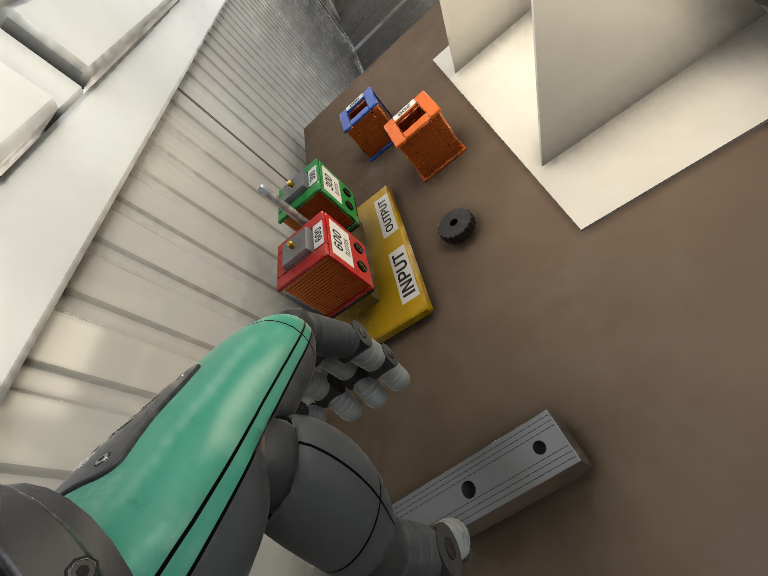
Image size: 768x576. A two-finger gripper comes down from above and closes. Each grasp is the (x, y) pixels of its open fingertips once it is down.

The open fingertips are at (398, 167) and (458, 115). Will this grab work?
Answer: Yes

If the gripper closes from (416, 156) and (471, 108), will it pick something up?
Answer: No

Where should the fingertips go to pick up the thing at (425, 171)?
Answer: [[397, 161], [453, 113]]

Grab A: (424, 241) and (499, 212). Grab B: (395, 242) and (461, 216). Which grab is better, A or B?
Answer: A

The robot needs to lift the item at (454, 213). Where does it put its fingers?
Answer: [[436, 249], [485, 209]]

